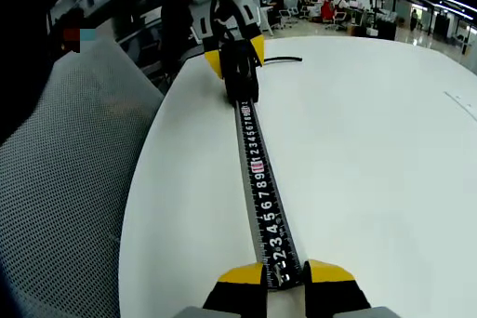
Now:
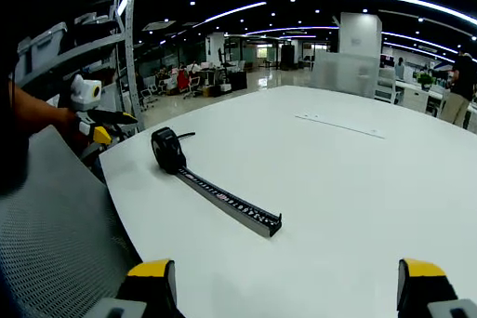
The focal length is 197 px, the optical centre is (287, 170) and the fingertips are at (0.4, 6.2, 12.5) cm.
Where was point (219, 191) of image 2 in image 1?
[263, 154]
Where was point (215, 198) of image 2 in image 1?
[246, 165]
